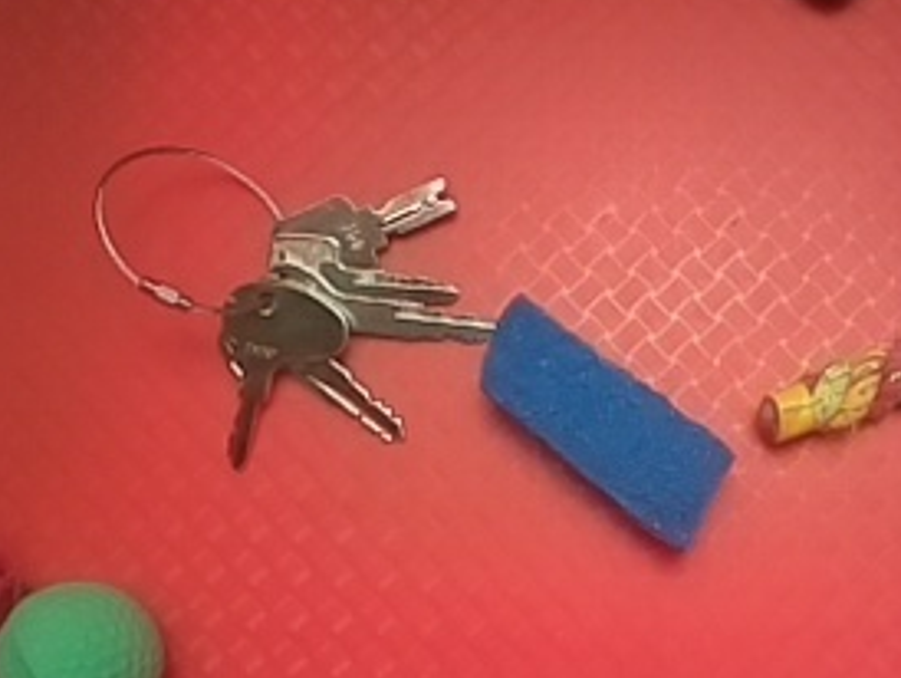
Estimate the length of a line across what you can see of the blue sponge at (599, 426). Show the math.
Physical size ≈ 2.9 cm
Edge pixels: (568, 468), (635, 379)
Apparent size = sqrt((635 - 568)^2 + (468 - 379)^2) = 111 px
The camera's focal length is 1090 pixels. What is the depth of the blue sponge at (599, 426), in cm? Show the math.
Distance from the camera = focal length * physical size / apparent size = 1090 * 2.9 / 111 = 28.5 cm
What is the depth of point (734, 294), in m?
0.296
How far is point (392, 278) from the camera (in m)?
0.295
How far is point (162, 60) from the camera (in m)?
0.305
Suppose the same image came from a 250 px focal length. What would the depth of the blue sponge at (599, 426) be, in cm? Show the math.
Distance from the camera = focal length * physical size / apparent size = 250 * 2.9 / 111 = 6.5 cm
